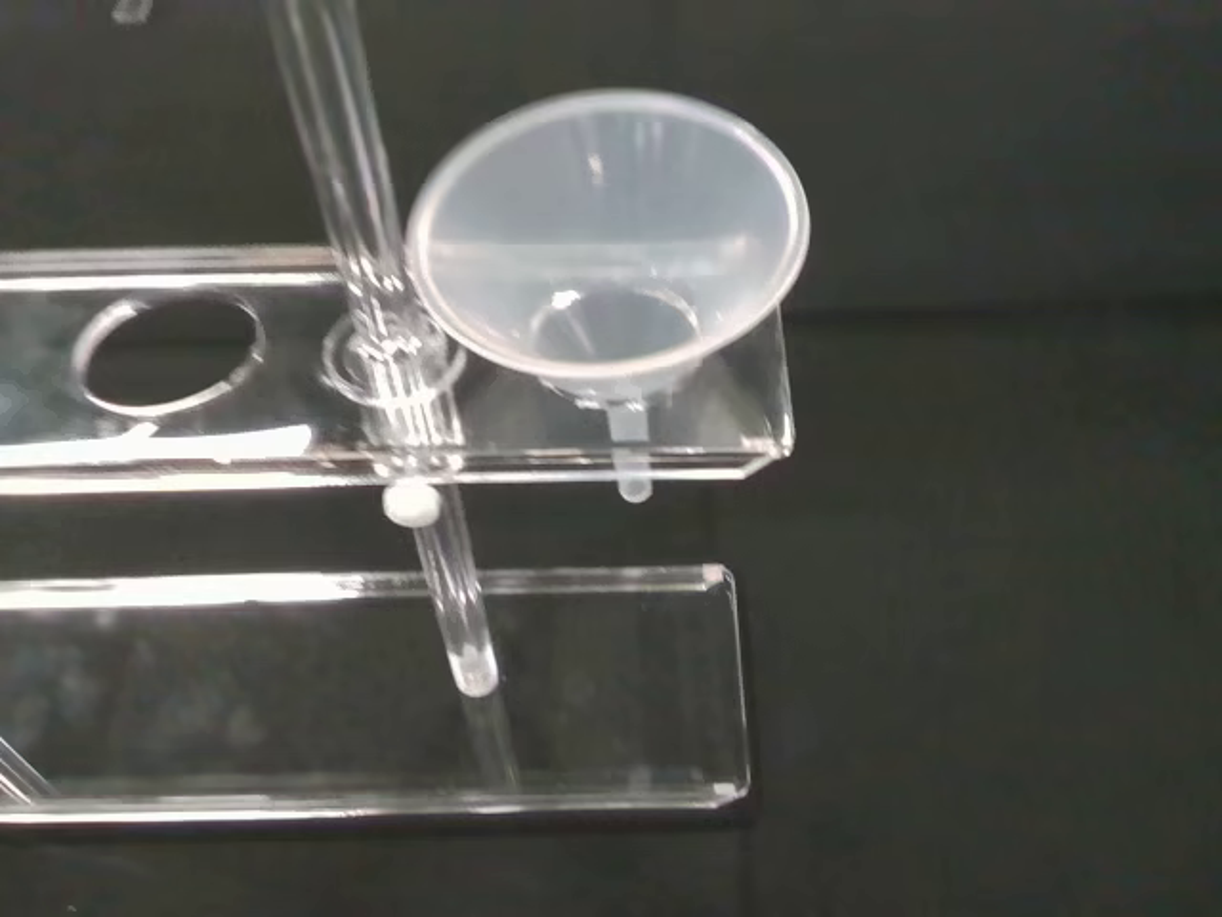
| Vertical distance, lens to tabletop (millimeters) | 393 |
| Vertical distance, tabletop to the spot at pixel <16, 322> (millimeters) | 182 |
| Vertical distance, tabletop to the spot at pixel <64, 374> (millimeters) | 181 |
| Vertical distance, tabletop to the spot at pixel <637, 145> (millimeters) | 218 |
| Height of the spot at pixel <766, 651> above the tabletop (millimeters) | 0 |
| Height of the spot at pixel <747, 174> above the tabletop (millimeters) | 220 |
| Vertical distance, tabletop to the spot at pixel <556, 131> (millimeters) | 223 |
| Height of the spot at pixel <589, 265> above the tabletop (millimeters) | 191 |
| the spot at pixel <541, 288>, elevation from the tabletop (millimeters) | 192 |
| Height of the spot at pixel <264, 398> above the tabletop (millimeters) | 182 |
